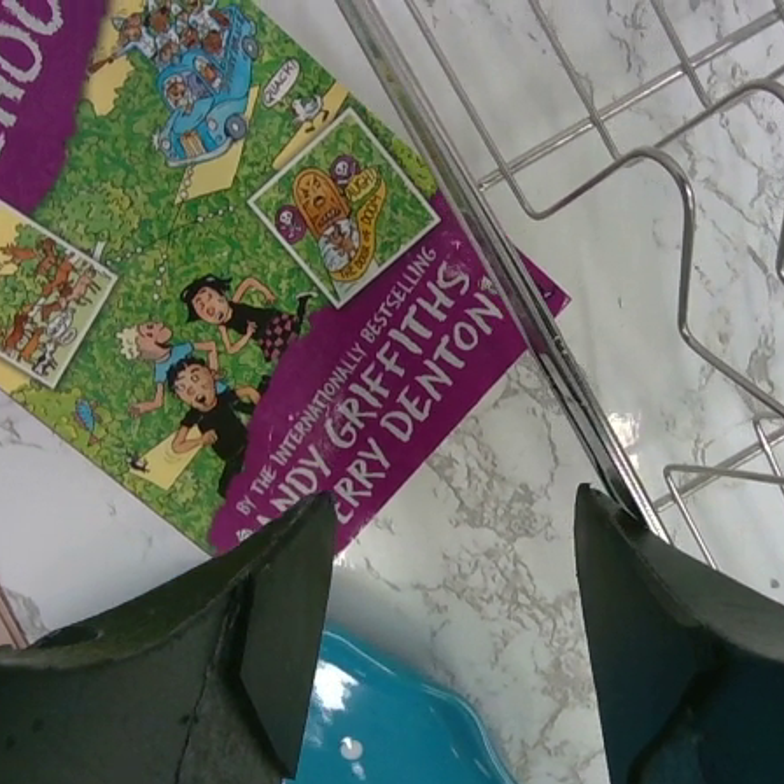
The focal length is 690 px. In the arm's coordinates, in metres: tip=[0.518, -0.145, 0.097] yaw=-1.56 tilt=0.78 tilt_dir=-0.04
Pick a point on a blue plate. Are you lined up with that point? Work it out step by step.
Blue plate: at (401, 762)
Going straight down, the gripper lands at: (442, 453)
Error right in the image ≈ -0.014 m
Error up in the image ≈ -0.108 m
Image right, in the arm's axes = (cos(yaw), sin(yaw)) = (cos(-1.56), sin(-1.56)) = (0.011, -1.000)
Image up, in the arm's axes = (-sin(yaw), cos(yaw)) = (1.000, 0.011)
Move = error right × image right + error up × image up = -0.014 × (0.011, -1.000) + (-0.108) × (1.000, 0.011) = (-0.108, 0.013) m
New position = tip + move = (0.518, -0.145) + (-0.108, 0.013) = (0.410, -0.132) m
Distance to move = √((-0.108)² + 0.013²) = 0.109 m
Lined up (within 0.02 m)? 0.109 ≥ 0.02, so no
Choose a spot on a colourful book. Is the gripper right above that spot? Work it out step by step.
Colourful book: at (198, 261)
Going straight down, the gripper lands at: (442, 453)
Error right in the image ≈ -0.067 m
Error up in the image ≈ 0.059 m
Image right, in the arm's axes = (cos(yaw), sin(yaw)) = (cos(-1.56), sin(-1.56)) = (0.011, -1.000)
Image up, in the arm's axes = (-sin(yaw), cos(yaw)) = (1.000, 0.011)
Move = error right × image right + error up × image up = -0.067 × (0.011, -1.000) + 0.059 × (1.000, 0.011) = (0.058, 0.068) m
New position = tip + move = (0.518, -0.145) + (0.058, 0.068) = (0.576, -0.077) m
Distance to move = √(0.058² + 0.068²) = 0.089 m
Lined up (within 0.02 m)? 0.089 ≥ 0.02, so no
